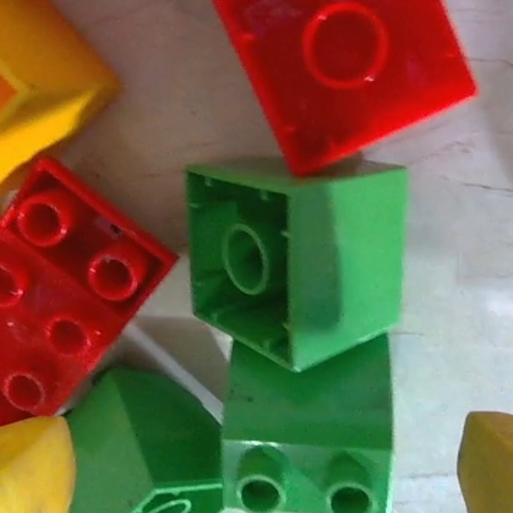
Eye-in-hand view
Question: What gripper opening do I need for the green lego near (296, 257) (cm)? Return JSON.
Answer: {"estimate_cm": 4.1}

